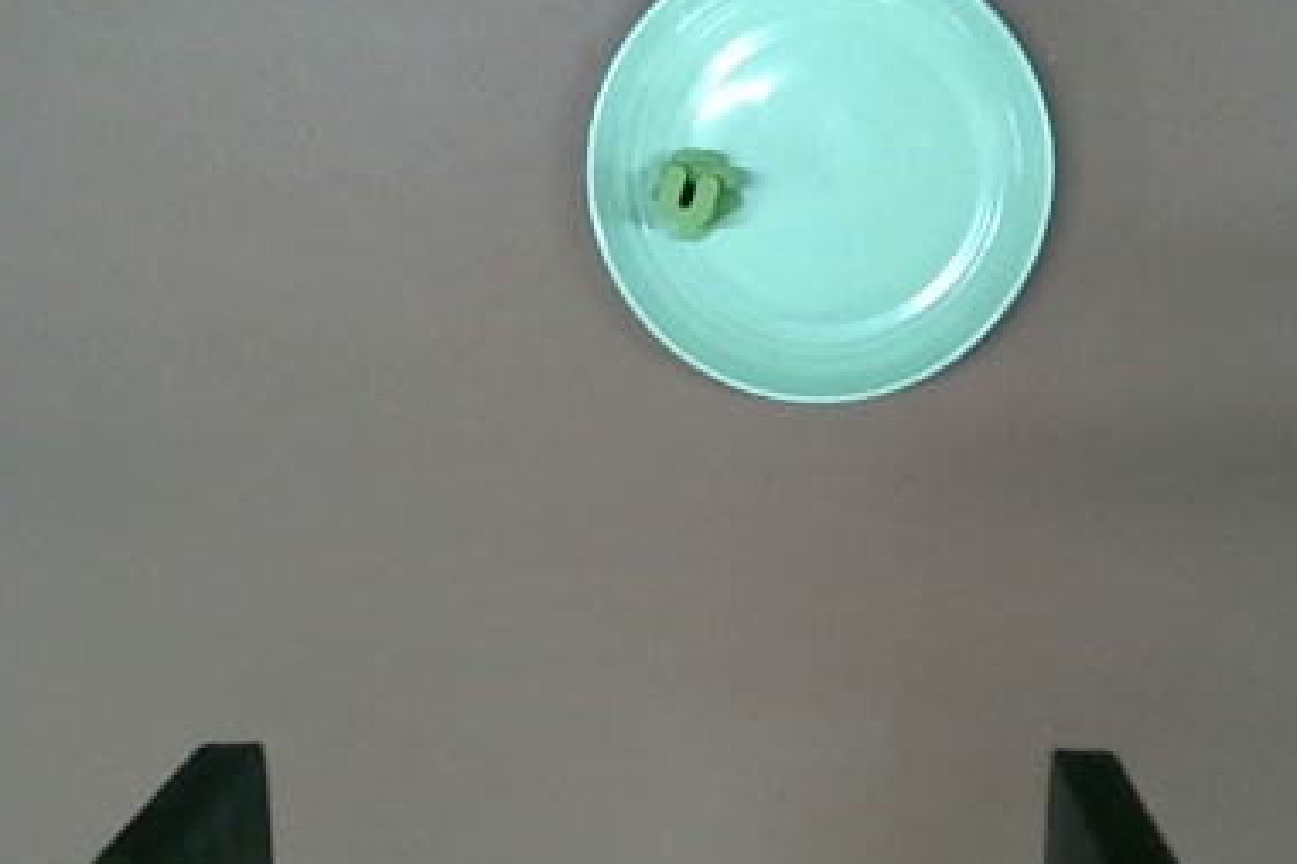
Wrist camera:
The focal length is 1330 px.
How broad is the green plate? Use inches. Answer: 7.8 inches
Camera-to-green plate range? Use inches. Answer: 22.8 inches
